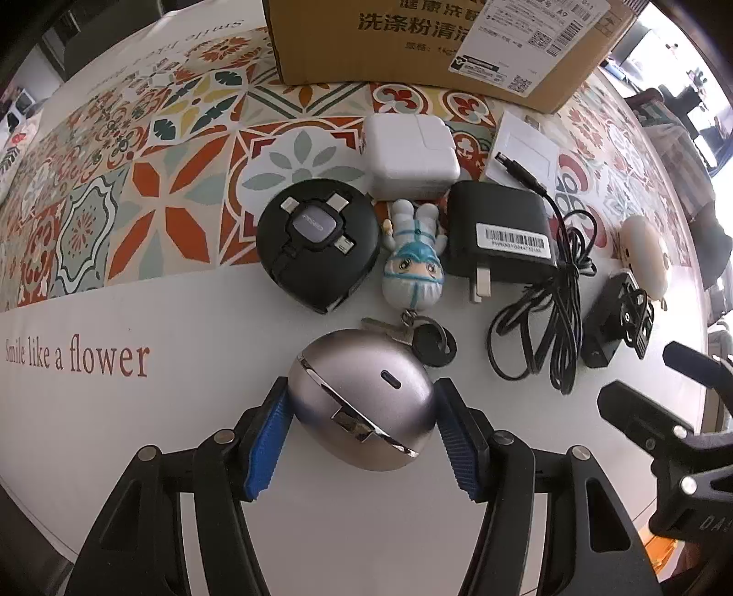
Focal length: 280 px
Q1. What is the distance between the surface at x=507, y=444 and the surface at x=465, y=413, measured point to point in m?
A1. 0.020

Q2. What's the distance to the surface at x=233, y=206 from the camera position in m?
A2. 0.134

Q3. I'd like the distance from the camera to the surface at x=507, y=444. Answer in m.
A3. 0.068

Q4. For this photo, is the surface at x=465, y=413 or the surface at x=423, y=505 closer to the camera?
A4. surface at x=465, y=413

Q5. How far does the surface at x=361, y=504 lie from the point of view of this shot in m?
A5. 0.117

